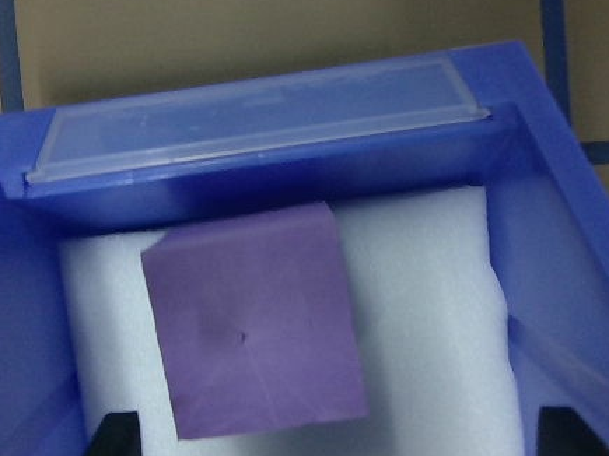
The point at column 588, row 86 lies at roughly 10.1 inches from the camera.
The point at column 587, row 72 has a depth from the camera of 10.1 inches.
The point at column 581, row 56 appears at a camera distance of 10.1 inches.
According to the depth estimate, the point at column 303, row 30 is 10.0 inches from the camera.
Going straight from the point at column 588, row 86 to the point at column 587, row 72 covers 0.2 inches.
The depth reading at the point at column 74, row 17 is 10.0 inches.
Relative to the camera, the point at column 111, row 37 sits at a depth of 10.0 inches.
